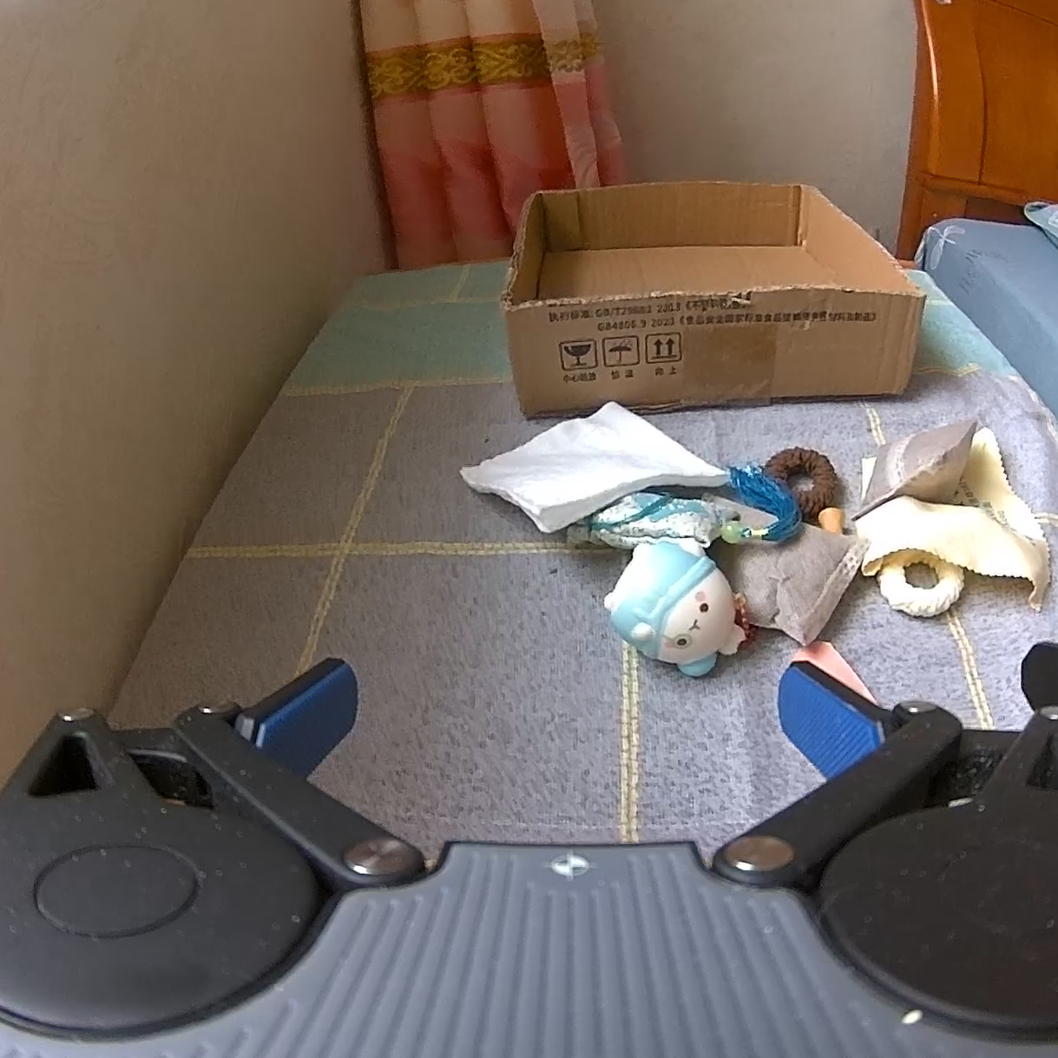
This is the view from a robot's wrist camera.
depth order the blue-and-white plush toy vs the white cloth seen at (568, 472) - farther ... white cloth
the blue-and-white plush toy_width (inches) ... 1.7
the cardboard box depth (from camera) (inches) ... 13.6
